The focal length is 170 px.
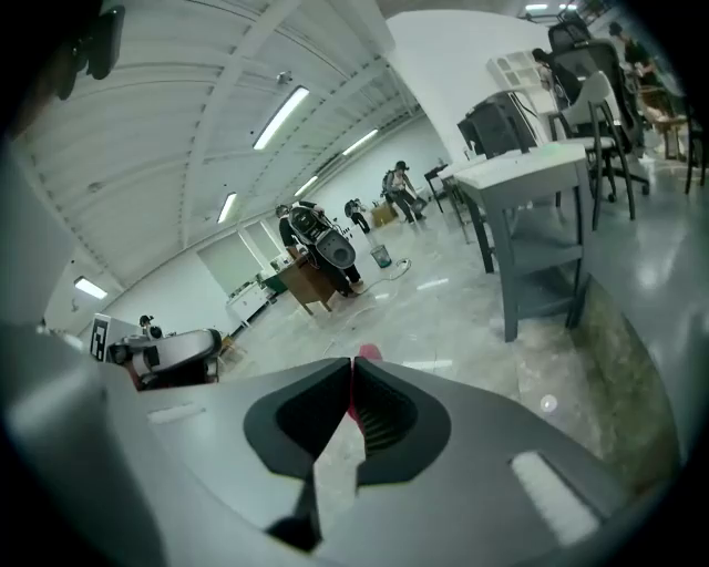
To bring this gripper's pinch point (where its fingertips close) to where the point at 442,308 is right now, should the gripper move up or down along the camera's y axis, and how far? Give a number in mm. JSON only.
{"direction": "down", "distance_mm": 190}

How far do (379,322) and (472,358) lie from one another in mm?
774

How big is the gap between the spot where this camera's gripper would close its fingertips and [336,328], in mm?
1623

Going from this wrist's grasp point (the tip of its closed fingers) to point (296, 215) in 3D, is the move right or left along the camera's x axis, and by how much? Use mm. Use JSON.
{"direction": "left", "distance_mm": 572}

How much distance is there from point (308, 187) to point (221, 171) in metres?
3.173

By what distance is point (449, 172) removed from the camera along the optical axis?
1.339m

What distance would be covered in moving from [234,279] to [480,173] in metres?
5.334

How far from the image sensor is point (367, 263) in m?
2.862

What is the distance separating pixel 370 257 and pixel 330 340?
186.2 cm

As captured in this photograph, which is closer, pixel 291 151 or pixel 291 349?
pixel 291 349

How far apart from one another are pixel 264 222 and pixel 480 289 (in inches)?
228.75

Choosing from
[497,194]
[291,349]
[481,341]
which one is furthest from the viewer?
[291,349]

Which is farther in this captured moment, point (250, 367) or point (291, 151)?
point (291, 151)

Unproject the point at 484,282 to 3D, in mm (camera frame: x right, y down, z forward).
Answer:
(952, 63, 1028)

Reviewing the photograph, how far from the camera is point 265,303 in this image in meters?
4.487

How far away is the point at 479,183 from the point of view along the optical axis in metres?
0.407

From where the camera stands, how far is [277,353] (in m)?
1.816

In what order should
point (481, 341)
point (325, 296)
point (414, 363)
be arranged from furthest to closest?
point (325, 296)
point (414, 363)
point (481, 341)

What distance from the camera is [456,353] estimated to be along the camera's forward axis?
759 millimetres

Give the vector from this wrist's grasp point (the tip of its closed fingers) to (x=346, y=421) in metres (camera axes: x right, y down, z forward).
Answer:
(-0.034, 0.764, 0.641)

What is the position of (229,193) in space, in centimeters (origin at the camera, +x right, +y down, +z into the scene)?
(-238.2, -156.3, 258.7)

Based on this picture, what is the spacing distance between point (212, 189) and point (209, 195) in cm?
16.9

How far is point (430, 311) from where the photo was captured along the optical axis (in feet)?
3.730

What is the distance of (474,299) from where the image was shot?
975 mm

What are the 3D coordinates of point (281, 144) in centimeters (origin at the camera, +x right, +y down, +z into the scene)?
(-139.1, -252.3, 260.4)

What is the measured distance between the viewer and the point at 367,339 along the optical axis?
1266mm

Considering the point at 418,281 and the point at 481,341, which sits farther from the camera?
the point at 418,281
